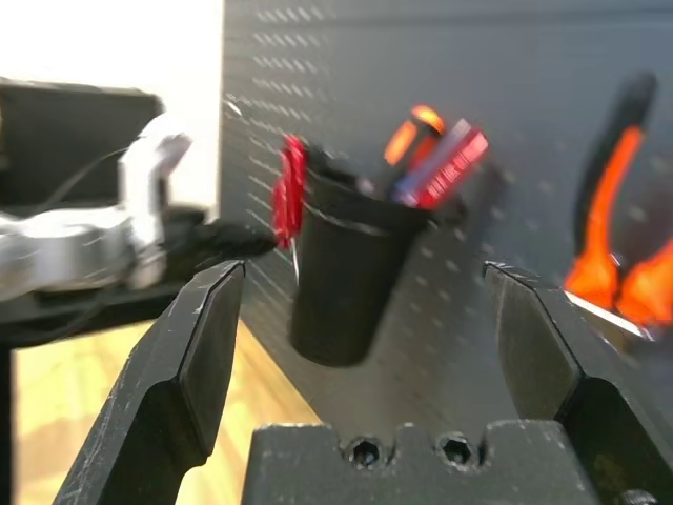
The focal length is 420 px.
(1) What's the camera's distance to the spot at (80, 122)?
A: 1200 mm
B: 4996 mm
C: 2449 mm
D: 10191 mm
Solution: A
(2) how far is the spot at (80, 122) from the spot at (200, 99) in real life
A: 555 mm
B: 355 mm
Solution: B
(3) Camera-wise, the spot at (200, 99) or the spot at (421, 102), which is closer?
A: the spot at (200, 99)
B: the spot at (421, 102)
Solution: B
(4) Which one is closer to the lens, the spot at (325, 271) or the spot at (352, 150), in this image?
A: the spot at (325, 271)
B: the spot at (352, 150)
Solution: A
(5) Is the distance from the camera to the spot at (44, 436) smaller than the distance from the camera to the spot at (420, 32)?
A: Yes
B: No
Solution: B
(6) How far is the spot at (325, 271) to the spot at (421, 102)?
A: 233 mm
B: 152 mm
Solution: B
